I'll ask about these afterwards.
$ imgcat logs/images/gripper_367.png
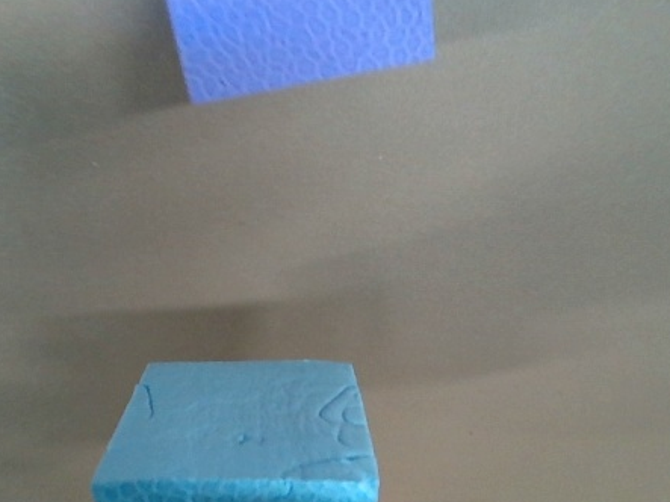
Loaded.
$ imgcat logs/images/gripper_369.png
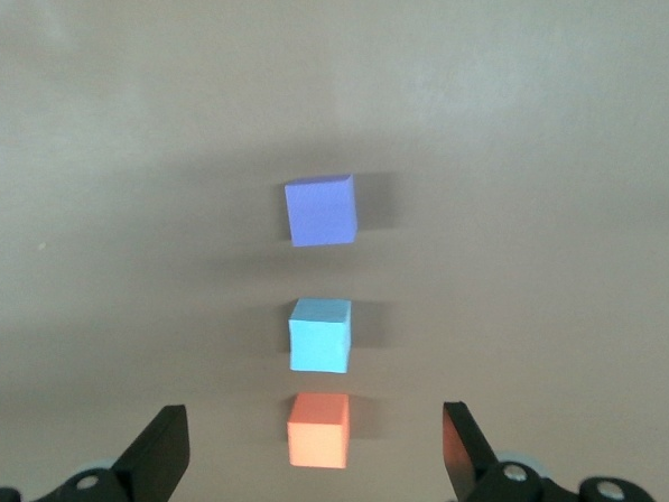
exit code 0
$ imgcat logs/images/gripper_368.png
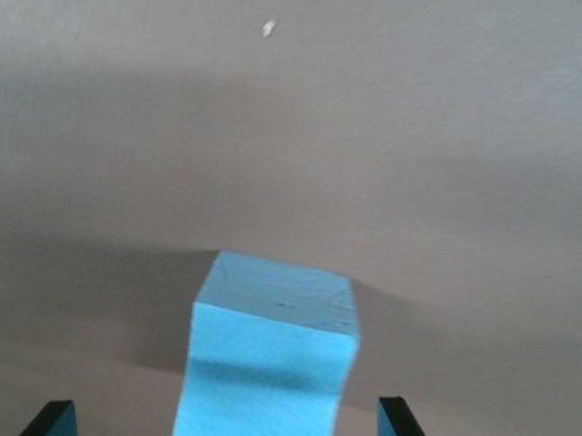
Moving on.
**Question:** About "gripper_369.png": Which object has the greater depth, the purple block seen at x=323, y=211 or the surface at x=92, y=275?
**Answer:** The surface at x=92, y=275, I'd say.

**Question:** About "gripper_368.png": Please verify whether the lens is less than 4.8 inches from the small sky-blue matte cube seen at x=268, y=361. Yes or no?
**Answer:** no

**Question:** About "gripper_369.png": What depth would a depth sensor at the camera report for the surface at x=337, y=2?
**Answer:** Somewhere near 16.1 inches.

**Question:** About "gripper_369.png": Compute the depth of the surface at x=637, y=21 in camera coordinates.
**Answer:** It's 15.1 inches away.

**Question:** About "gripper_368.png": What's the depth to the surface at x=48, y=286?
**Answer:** 9.7 inches from the camera.

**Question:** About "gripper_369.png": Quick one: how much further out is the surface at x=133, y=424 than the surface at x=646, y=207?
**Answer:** 6.5 inches, approximately.

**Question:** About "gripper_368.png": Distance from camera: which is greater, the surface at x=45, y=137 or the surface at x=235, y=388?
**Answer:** I think the surface at x=45, y=137.

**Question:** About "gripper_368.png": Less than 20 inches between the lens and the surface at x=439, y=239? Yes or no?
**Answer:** yes

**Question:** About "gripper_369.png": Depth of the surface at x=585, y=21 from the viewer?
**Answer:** Looks like 15.3 inches.

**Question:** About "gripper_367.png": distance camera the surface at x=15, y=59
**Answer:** Maybe 7.3 inches.

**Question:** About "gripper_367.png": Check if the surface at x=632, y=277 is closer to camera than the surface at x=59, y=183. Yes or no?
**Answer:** no

